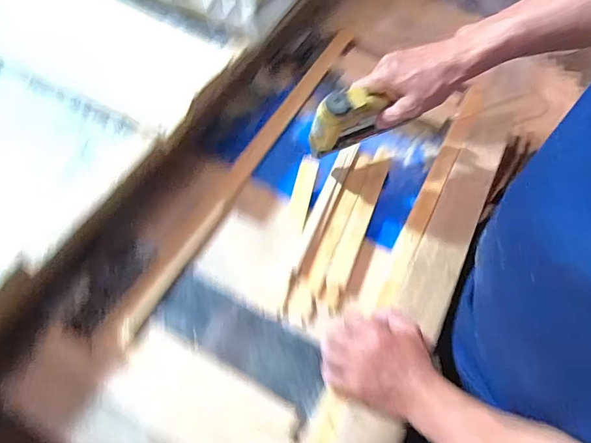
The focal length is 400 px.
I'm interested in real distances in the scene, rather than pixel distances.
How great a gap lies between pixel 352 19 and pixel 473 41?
1.451 feet

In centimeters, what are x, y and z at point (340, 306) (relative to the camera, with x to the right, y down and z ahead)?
(6.0, 11.4, 53.4)

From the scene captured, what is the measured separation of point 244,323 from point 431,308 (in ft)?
0.813

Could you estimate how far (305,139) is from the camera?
2.182 feet

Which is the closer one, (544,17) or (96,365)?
(544,17)

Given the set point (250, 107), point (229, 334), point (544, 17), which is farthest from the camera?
point (250, 107)

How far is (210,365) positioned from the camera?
0.486m

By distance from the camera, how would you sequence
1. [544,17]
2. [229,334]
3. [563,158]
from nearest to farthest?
[563,158], [544,17], [229,334]

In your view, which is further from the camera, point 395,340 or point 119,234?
point 119,234

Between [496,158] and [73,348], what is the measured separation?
681 millimetres

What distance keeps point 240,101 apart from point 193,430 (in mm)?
505

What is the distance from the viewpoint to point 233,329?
512 mm

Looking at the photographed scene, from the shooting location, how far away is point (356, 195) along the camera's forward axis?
60.4 cm

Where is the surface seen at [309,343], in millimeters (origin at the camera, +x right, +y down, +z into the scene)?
(18, 158, 515)

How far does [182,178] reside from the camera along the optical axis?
0.608 m

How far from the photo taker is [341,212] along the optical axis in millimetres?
592

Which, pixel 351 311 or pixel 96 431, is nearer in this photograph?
pixel 96 431

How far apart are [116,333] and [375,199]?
15.81 inches

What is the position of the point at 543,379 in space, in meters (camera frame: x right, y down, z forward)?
(0.185, 0.118, 0.297)

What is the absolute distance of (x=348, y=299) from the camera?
0.538m

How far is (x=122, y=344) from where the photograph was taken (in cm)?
48.1

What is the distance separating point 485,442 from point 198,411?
0.994 ft

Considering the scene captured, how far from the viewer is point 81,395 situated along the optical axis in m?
0.450
